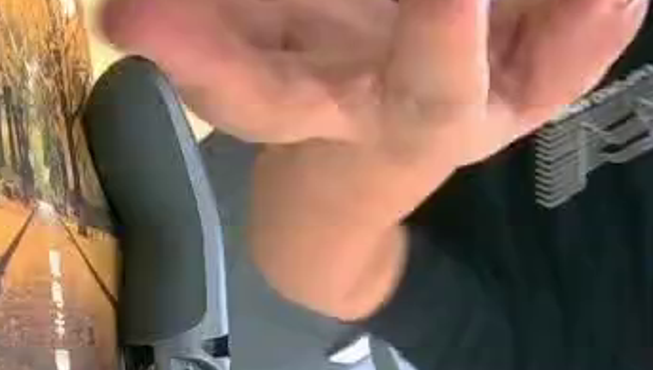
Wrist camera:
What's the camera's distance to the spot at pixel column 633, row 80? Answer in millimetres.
894 mm

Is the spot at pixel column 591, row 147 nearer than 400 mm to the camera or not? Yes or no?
no

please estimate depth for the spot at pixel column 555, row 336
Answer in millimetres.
800 mm

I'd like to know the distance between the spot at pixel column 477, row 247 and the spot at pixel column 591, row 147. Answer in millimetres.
146 mm

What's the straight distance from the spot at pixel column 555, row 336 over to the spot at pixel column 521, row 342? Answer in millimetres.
30 mm

